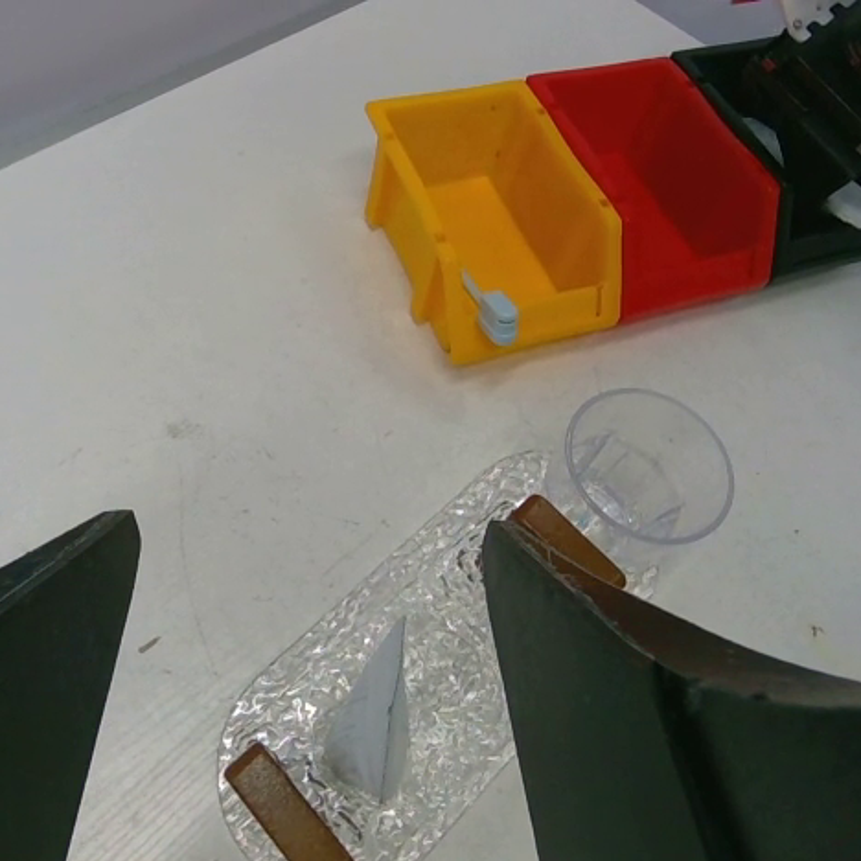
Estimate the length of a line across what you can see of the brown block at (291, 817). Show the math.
Physical size ≈ 1.8 cm
Edge pixels: (269, 834), (309, 804)
Size in pixels = √((309 - 269)² + (834 - 804)²) = 50 px
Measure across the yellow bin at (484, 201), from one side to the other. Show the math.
Physical size ≈ 13.8 cm
Edge pixels: (390, 241), (596, 187)
Size in pixels = √((596 - 390)² + (241 - 187)²) = 213 px
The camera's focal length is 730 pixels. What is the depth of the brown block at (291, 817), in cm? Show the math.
Distance from the camera = focal length · physical size / size in pixels = 730 · 1.8 / 50 = 26.3 cm
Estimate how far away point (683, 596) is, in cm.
41.5
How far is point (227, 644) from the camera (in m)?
0.38
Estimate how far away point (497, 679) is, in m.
0.38
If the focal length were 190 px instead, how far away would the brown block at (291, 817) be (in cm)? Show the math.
Distance from the camera = focal length · physical size / size in pixels = 190 · 1.8 / 50 = 6.8 cm
